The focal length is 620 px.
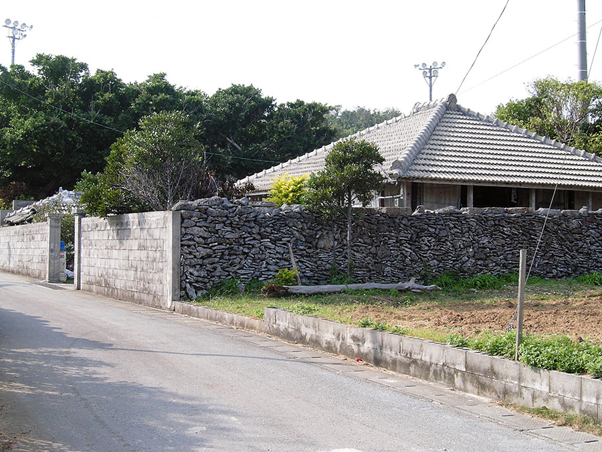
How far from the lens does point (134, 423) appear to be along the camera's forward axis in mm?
6211

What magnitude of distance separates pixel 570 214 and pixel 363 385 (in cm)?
1351

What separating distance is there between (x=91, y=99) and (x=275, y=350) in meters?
37.3

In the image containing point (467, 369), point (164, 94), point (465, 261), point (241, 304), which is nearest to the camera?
point (467, 369)

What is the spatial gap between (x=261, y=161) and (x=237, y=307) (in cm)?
3039

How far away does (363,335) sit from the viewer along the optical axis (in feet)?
32.2

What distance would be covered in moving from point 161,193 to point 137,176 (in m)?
0.93

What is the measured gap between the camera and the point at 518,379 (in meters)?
7.20

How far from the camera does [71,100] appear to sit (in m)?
42.0

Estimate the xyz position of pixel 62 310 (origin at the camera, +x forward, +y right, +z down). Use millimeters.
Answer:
(15469, -5968, 2109)

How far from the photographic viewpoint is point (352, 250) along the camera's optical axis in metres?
17.2

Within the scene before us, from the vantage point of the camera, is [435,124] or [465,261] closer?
[465,261]

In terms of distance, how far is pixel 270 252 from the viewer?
54.6 ft

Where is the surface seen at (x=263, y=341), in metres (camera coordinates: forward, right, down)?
(11.57, -0.71, 2.15)

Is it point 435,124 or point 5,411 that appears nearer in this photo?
point 5,411

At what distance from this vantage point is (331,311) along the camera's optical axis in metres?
12.5

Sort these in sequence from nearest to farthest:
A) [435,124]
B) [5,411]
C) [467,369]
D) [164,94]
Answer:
1. [5,411]
2. [467,369]
3. [435,124]
4. [164,94]

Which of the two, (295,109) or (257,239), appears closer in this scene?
(257,239)

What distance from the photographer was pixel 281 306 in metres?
13.1

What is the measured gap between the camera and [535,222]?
18828 millimetres

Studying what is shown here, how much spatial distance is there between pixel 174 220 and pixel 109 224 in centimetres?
499

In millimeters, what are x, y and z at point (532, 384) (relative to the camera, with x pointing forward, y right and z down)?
(7012, 2622, 1798)

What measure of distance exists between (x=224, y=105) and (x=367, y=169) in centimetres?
2981
